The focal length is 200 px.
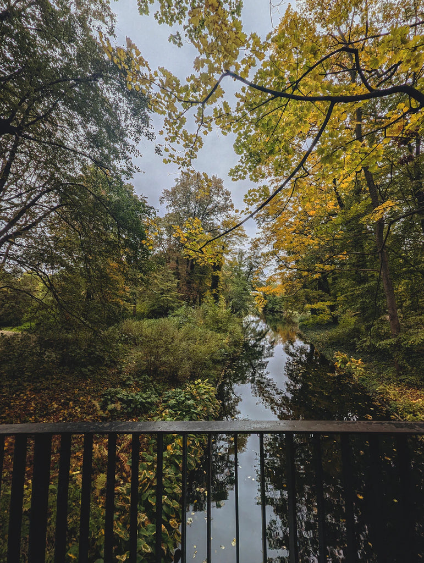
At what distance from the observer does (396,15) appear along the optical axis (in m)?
3.35

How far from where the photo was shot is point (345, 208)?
9734 mm

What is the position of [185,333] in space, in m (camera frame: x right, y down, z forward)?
(-1.22, 2.35, 9.14)

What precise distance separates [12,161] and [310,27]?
20.8ft

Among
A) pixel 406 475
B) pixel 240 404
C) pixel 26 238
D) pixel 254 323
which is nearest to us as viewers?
pixel 406 475

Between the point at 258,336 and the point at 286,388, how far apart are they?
35.5 feet

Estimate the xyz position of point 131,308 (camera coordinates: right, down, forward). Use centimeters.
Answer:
(-495, 168, 1246)

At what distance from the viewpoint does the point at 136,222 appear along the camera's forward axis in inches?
231

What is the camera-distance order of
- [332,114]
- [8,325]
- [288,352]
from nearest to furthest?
[332,114] < [8,325] < [288,352]

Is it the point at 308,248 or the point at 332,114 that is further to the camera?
the point at 308,248

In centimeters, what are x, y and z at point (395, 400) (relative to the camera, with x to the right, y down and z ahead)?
(498, 324, 550)

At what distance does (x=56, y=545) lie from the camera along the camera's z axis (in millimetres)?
1242

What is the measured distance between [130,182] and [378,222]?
7.31 metres

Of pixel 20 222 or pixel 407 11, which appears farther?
pixel 20 222

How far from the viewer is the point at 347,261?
8688mm

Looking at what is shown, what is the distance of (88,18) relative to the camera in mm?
4520

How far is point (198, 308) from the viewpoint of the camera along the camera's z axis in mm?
15148

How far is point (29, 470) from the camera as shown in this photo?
3254 millimetres

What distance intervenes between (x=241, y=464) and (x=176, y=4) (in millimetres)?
8025

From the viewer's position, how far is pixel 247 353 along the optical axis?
1242cm

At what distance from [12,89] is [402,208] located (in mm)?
10611

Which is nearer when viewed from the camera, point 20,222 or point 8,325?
point 20,222

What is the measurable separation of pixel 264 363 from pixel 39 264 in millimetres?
10395
